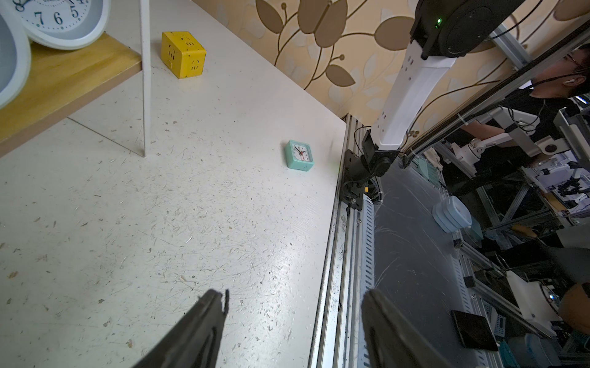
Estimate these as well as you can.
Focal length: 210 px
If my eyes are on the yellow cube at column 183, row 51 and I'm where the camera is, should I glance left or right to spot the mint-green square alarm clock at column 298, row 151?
right
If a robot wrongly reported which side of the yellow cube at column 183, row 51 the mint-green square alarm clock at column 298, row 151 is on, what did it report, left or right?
left
